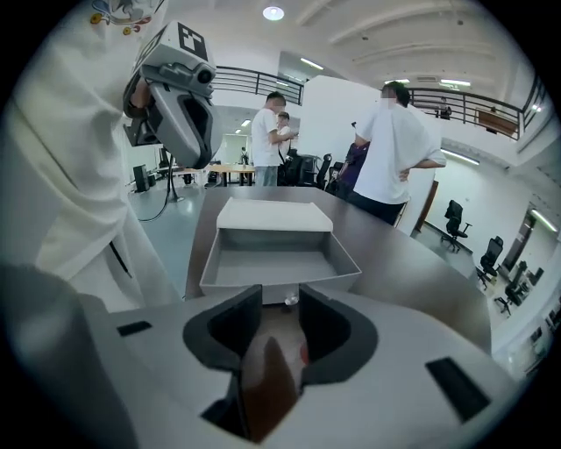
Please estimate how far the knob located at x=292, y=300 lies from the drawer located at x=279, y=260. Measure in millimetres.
110 mm
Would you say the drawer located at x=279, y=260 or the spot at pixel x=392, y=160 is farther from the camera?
the spot at pixel x=392, y=160
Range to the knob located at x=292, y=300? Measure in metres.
0.171 m
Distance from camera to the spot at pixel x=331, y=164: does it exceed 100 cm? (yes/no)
yes
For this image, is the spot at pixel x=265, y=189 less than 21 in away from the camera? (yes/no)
no
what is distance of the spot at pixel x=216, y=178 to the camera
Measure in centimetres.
363.7 cm
